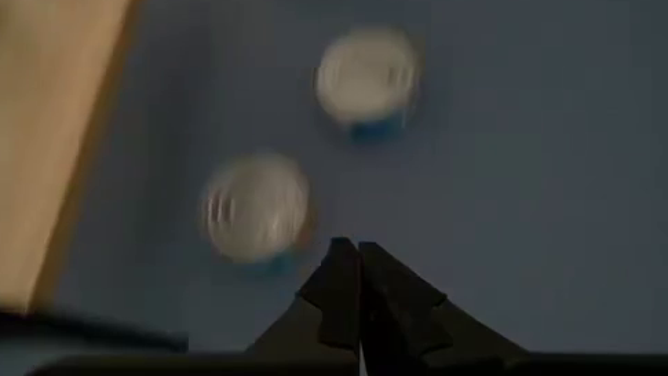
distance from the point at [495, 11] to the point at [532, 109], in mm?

About 104 mm

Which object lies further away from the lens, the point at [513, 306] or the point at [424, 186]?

The point at [424, 186]

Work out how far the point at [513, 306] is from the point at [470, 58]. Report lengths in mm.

About 204 mm

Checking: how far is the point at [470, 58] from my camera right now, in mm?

About 377 mm

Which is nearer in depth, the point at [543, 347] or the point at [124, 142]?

The point at [543, 347]

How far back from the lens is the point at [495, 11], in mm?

About 391 mm

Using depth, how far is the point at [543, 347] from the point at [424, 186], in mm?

About 133 mm

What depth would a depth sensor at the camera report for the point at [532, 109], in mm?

About 347 mm

